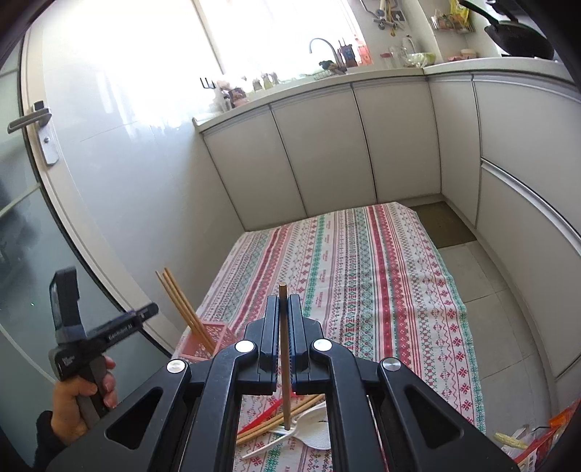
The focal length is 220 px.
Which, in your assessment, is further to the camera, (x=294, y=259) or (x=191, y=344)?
(x=294, y=259)

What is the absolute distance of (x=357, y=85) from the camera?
79.6 cm

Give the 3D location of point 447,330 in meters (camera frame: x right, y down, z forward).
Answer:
(0.279, 0.147, 0.284)

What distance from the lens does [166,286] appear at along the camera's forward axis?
13.80 inches

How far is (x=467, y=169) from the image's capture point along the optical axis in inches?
26.17

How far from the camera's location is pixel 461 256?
744 millimetres

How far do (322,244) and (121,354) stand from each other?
0.61 metres

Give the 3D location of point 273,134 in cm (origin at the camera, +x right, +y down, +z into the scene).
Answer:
(-5.2, -54.8, 101.2)

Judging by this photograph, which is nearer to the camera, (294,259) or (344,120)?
(294,259)

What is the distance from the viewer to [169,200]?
80.2 cm

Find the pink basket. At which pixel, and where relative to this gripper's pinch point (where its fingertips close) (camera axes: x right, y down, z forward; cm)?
(206, 342), offset (-13.8, 13.6, 22.1)

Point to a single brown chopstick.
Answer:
(284, 348)

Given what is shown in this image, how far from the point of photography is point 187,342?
0.33m

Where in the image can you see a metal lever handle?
(28,121)

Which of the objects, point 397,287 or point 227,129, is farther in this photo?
point 227,129

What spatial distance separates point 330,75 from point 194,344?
1.50 meters

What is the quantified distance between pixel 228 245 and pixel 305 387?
1.15 meters

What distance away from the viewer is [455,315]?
0.29 m

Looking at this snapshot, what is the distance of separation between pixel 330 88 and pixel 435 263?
34.71 inches

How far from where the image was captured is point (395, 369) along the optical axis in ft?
0.20
